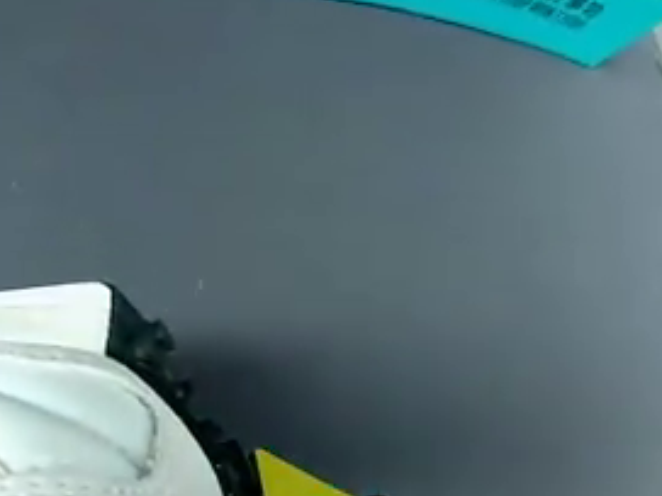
### How much further from the camera does point column 522, row 88 appear to be than point column 456, row 329?
7.4 cm

### Guess how far point column 546, row 117 is from the lens.
43.3 cm

### Work out how far point column 616, row 434 is from point column 500, row 178.
26.6 cm

### depth from camera for point column 616, row 434
41.2 cm

### Taking 50 cm as the threshold, is point column 407, row 275 beyond it from the camera?
No

### What distance separates point column 407, row 275 from point column 546, row 117?
22.1 cm

### how far away is point column 193, row 210 from point column 456, row 329
19.7 cm

### 20 cm: is point column 500, row 178 farther than that from the camera?
Yes

